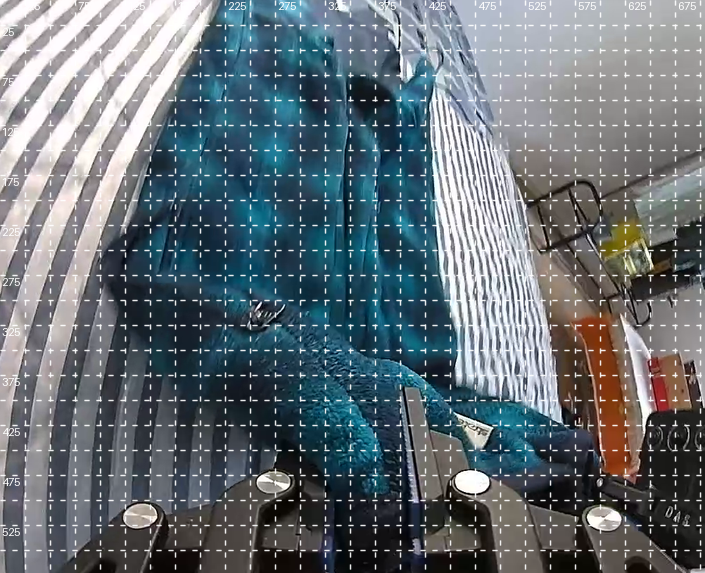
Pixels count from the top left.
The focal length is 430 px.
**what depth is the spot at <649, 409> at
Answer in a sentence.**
It's 1.67 metres away.

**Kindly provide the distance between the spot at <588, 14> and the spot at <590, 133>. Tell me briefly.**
Roughly 0.70 metres in a straight line.

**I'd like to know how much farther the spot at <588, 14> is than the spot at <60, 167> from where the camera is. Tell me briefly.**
Roughly 1.18 metres farther from the camera.

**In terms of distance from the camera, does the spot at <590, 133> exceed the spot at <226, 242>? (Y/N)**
Y

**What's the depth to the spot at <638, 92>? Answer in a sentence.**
The camera is 1.64 metres from the spot at <638, 92>.

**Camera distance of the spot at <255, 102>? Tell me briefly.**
0.29 metres from the camera.

